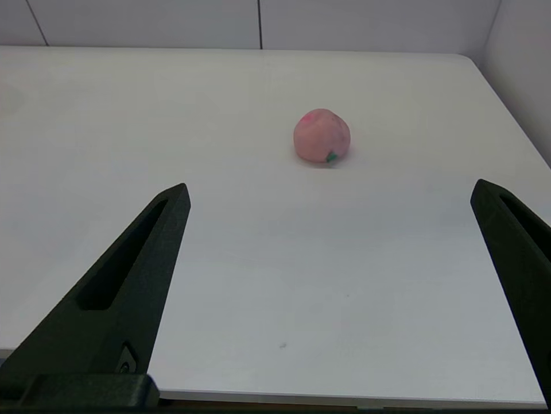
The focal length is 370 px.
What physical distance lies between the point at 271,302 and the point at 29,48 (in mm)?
695

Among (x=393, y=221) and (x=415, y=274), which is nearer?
(x=415, y=274)

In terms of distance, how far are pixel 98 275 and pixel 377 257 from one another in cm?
25.4

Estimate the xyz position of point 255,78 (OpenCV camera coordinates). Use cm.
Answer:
(-2.9, -19.5, 56.7)

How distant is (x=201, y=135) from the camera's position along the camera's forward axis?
17.84 inches

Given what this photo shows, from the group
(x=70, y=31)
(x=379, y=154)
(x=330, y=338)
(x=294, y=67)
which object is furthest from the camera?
(x=70, y=31)

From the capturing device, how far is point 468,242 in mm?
311

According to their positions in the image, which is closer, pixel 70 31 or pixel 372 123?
pixel 372 123

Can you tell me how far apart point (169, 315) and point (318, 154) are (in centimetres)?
21.9

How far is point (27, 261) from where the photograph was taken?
1.033 feet

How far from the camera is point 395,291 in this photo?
27.9cm

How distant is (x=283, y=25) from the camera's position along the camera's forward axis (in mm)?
619

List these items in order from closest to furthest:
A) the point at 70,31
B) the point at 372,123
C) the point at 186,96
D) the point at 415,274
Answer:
1. the point at 415,274
2. the point at 372,123
3. the point at 186,96
4. the point at 70,31

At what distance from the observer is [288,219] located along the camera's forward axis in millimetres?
341

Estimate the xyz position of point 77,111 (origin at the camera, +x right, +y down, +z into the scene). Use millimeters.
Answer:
(-262, -126, 505)

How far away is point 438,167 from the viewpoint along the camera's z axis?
1.287 ft

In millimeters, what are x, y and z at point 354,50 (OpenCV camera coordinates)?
(139, -272, 637)

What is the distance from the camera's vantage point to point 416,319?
0.855 ft

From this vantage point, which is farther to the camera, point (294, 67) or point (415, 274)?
point (294, 67)

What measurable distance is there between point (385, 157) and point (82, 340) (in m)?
0.382

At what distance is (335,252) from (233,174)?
145 millimetres

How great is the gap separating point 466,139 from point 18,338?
47.1 centimetres

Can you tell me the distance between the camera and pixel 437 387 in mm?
225
